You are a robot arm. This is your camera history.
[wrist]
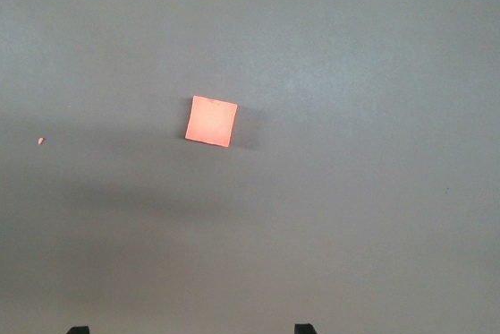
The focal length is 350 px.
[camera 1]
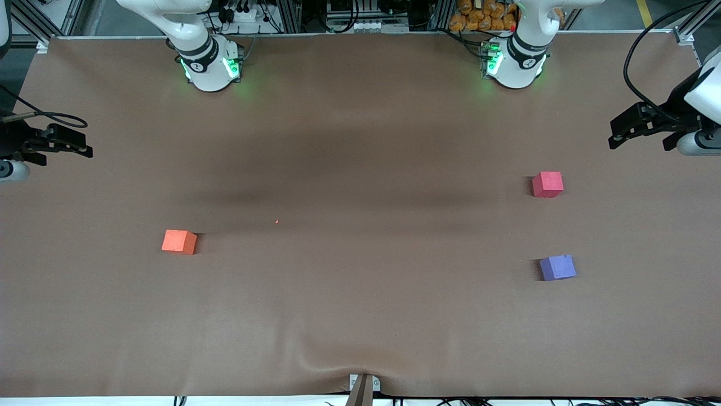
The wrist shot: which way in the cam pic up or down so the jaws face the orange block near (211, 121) Up.
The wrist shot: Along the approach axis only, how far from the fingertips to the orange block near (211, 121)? 34.2 centimeters.
